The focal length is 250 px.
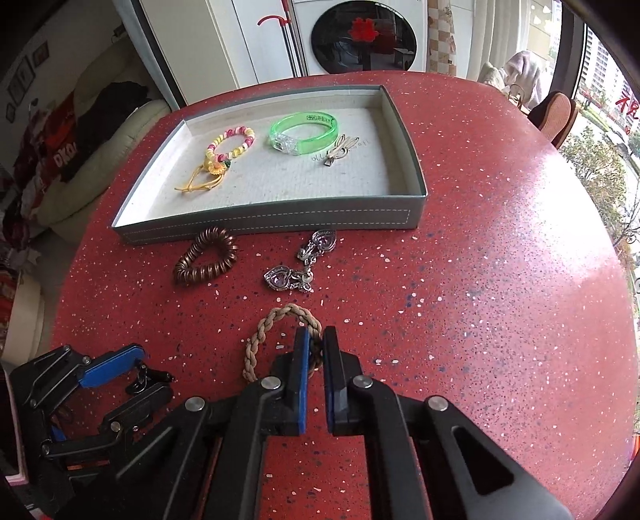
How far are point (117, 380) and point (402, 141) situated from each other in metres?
0.33

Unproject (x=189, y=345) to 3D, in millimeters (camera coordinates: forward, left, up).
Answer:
(158, 90, -53)

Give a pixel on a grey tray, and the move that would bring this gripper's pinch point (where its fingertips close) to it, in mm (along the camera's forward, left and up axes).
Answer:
[280,228], offset (53, 26, 70)

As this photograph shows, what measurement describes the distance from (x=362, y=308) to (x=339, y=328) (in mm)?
20

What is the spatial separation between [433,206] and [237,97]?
406 millimetres

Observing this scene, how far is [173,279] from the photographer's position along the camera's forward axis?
18.7 cm

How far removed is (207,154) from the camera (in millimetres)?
243

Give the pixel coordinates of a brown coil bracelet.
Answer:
[206,260]

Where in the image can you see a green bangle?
(304,128)

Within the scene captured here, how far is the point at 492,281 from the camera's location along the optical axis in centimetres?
14.4

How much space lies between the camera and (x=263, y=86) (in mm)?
364

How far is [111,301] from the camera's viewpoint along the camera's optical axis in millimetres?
190

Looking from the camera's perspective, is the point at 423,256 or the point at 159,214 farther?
the point at 159,214

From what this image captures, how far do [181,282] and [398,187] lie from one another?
0.19 metres

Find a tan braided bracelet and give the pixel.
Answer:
(276, 328)

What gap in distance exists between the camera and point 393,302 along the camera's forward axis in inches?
5.95

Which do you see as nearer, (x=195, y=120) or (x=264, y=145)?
(x=264, y=145)

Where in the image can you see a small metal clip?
(340, 150)

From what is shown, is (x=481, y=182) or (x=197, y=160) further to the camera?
(x=197, y=160)

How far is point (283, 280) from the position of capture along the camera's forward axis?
0.540ft

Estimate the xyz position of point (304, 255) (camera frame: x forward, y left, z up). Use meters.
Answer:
(0.165, 0.006, 0.012)

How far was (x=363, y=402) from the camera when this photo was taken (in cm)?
7.3

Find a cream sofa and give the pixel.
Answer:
[100, 152]
